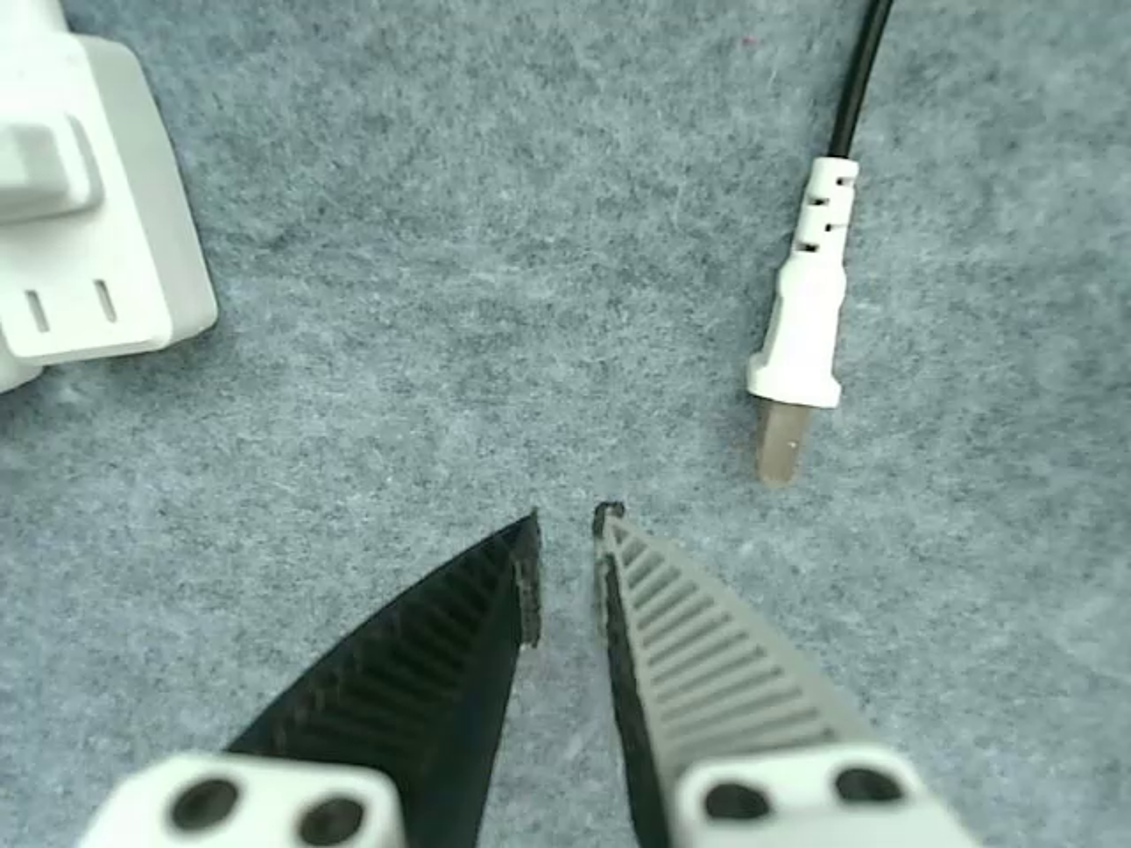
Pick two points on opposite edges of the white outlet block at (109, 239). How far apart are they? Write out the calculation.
True size ≈ 4.9 cm
Opposite edges: (109, 41), (109, 357)
Size in the image = 357 − 41 = 316 px
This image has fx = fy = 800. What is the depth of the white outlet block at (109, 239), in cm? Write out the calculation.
Depth = focal length × true size ÷ size in the image = 800 × 4.9 ÷ 316 = 12.4 cm
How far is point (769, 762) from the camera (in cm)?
7.3
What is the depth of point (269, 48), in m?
0.13
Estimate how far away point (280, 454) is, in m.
0.16
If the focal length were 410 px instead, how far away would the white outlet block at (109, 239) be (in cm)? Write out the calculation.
Depth = focal length × true size ÷ size in the image = 410 × 4.9 ÷ 316 = 6.4 cm
